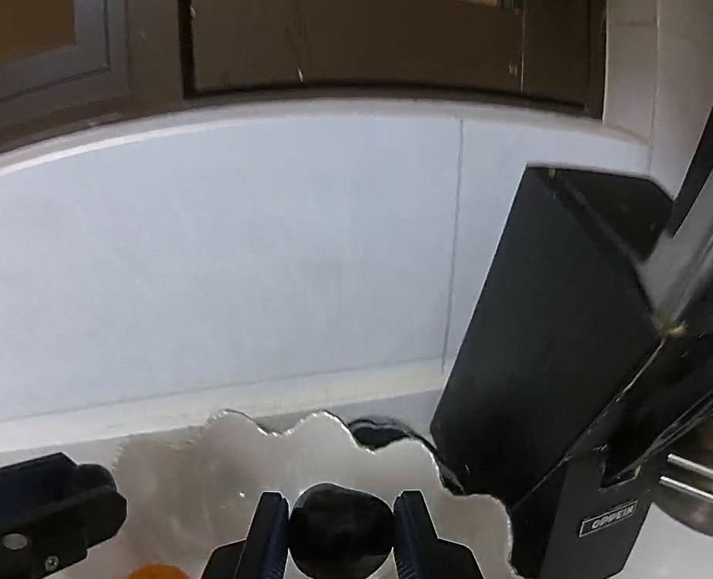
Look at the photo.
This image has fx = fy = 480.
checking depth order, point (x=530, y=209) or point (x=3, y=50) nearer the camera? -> Point (x=530, y=209).
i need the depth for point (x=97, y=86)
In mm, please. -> Roughly 346 millimetres from the viewpoint.
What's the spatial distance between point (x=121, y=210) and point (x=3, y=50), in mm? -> Straight line: 260 millimetres.
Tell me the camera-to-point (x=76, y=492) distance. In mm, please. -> Somewhere near 127 millimetres.
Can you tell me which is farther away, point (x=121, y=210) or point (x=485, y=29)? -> Point (x=485, y=29) is further away.
